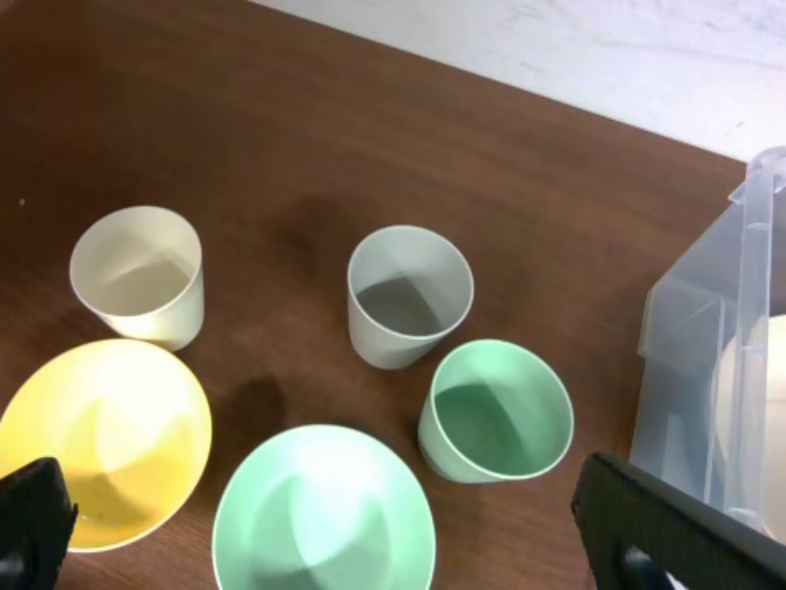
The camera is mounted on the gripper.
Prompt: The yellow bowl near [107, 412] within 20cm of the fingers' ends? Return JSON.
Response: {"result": false}

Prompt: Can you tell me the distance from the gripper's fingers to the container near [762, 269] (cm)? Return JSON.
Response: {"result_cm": 27.6}

